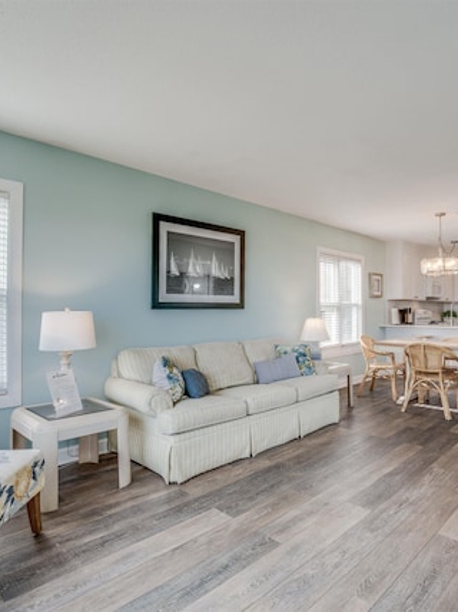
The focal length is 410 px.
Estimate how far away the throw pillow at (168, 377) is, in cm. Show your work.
Endpoints: (153, 364), (185, 395)
True size ≈ 35.4 cm
Apparent size = √((185 − 153)² + (395 − 364)²) = 45 px
Depth = focal length × true size ÷ apparent size = 410 × 35.4 ÷ 45 = 322.5 cm
